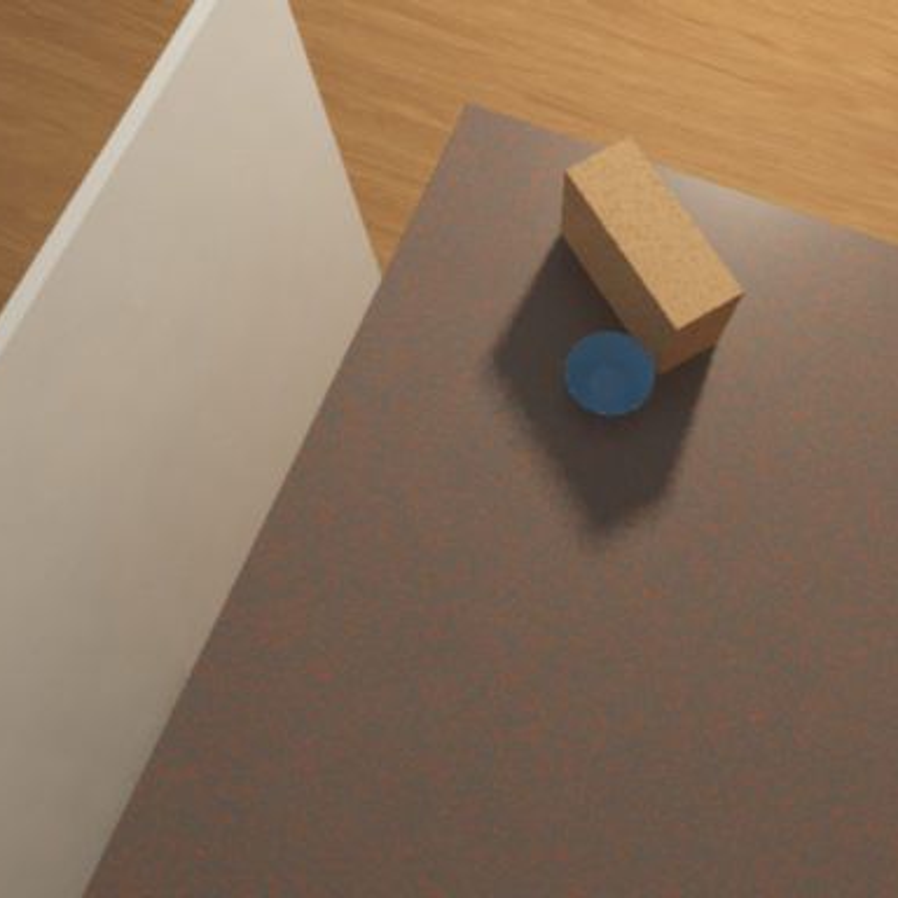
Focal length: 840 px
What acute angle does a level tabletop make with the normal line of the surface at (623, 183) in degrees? 90
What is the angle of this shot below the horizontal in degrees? 73
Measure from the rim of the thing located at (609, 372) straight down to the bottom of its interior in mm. 32
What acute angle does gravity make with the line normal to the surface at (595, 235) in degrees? 89
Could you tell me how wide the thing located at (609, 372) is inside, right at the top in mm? 93
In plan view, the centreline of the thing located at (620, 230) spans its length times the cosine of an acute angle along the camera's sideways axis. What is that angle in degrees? 61
